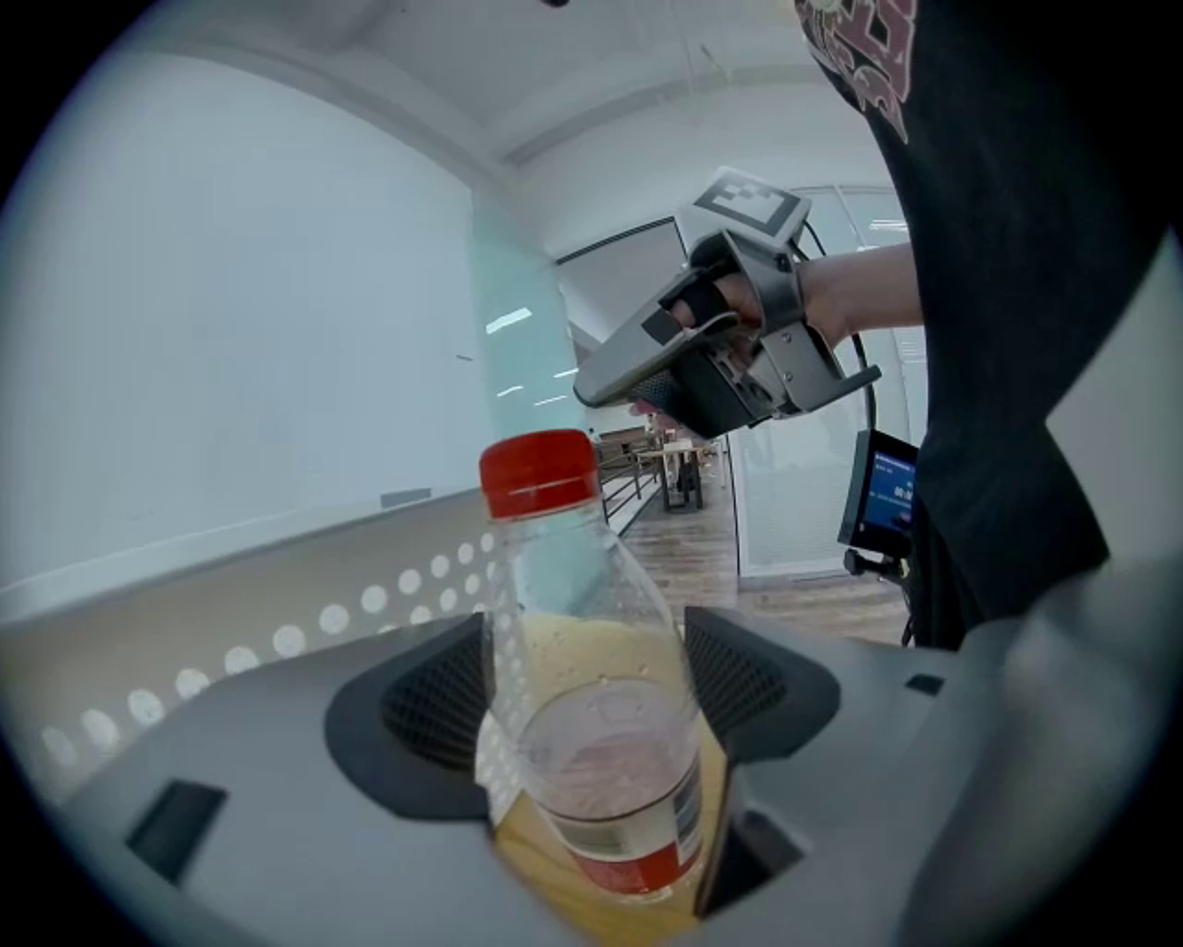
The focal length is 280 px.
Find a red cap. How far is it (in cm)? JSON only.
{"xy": [542, 470], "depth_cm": 7.6}
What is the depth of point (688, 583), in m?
1.657
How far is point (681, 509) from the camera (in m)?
3.269
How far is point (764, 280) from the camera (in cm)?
12.0
